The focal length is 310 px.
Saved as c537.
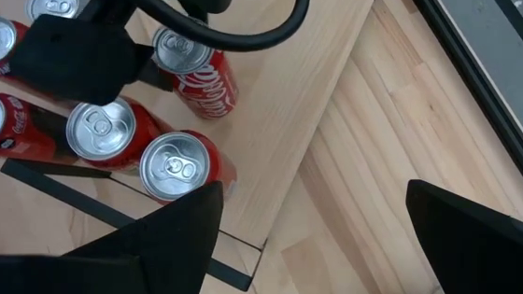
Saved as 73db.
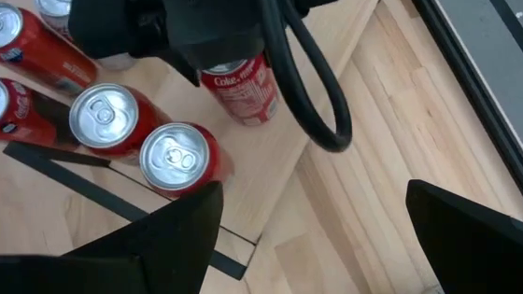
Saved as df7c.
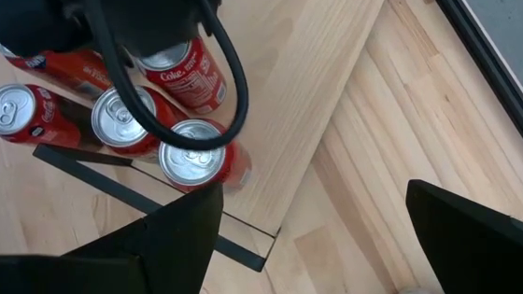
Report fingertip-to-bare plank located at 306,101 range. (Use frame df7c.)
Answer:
About 28.2 cm
